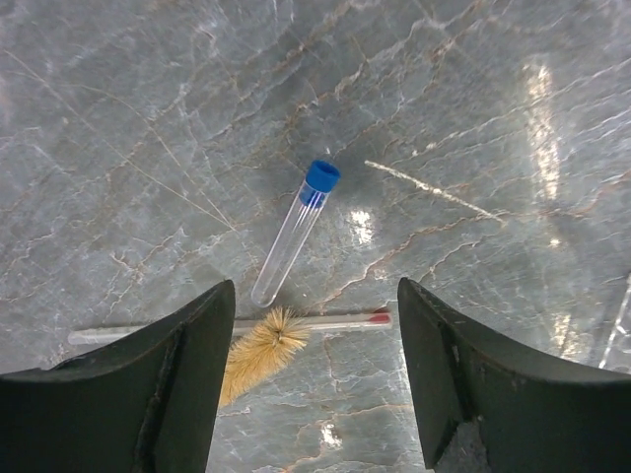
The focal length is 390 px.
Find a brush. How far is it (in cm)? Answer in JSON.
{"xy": [263, 350], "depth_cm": 19.5}
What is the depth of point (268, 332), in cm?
19.3
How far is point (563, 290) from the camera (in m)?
0.181
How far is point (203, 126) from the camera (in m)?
0.172
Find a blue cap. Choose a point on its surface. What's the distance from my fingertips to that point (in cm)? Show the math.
Where the fingertips would meet: at (316, 286), depth ≈ 14.9 cm
Blue cap: at (322, 174), depth ≈ 16.2 cm
Ahead = object depth − fingertip depth = 16.2 − 14.9 = 1.3 cm
Right of the fingertips ≈ 0.2 cm
Down from the fingertips ≈ -4.5 cm
Total distance = √(ahead² + right² + down²) = √(1.3² + 0.2² + (-4.5)²) = 4.7 cm
